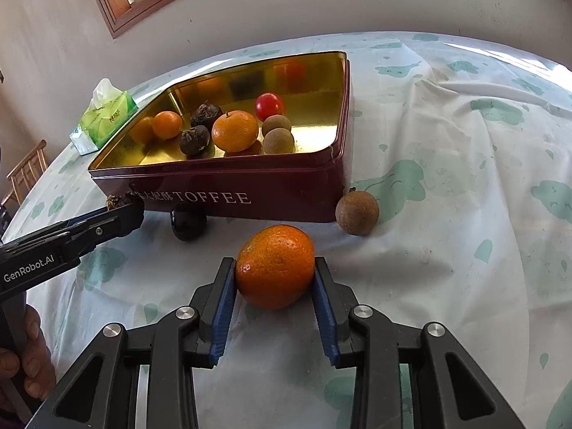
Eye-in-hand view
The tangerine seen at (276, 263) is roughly 3.5 centimeters across.
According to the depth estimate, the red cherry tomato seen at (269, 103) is 22.2 centimeters from the camera.
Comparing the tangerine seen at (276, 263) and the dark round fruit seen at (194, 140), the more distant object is the dark round fruit.
